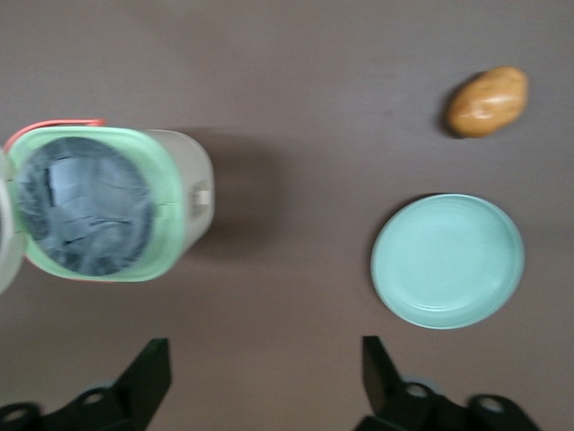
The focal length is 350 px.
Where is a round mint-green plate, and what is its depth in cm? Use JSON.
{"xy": [447, 265], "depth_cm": 48.7}
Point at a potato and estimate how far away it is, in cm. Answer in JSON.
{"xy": [493, 99], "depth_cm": 39.5}
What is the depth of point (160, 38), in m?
0.459
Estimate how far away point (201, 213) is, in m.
0.424
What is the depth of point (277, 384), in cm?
56.6
